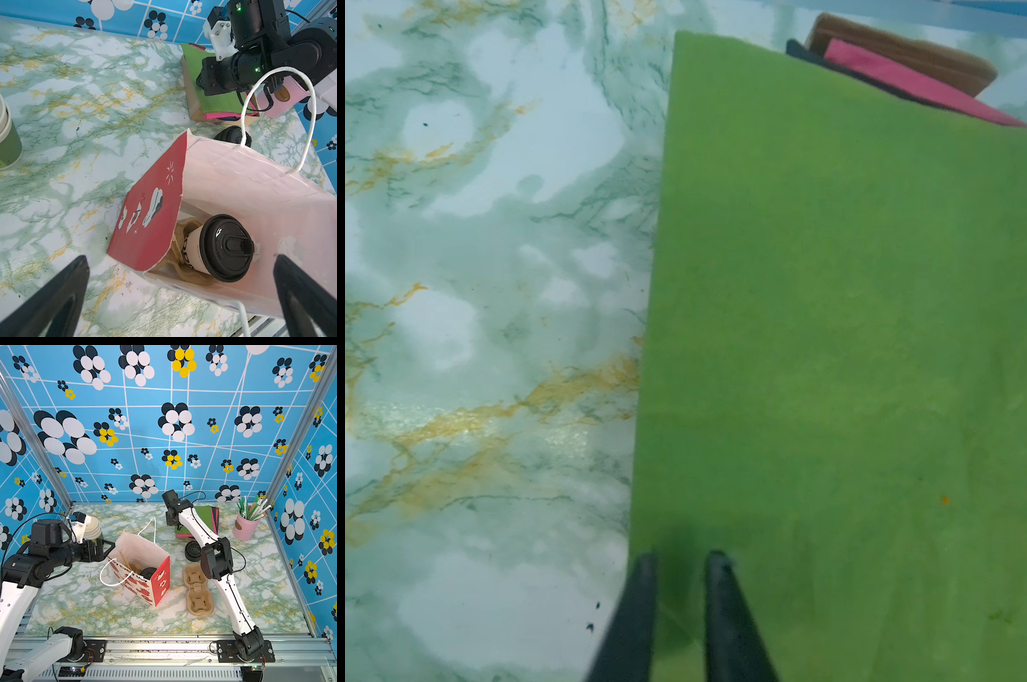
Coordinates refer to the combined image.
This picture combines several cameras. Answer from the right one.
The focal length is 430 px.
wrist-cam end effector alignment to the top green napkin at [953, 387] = 7.6 cm right and 2.0 cm up
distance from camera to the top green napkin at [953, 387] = 11.9 cm
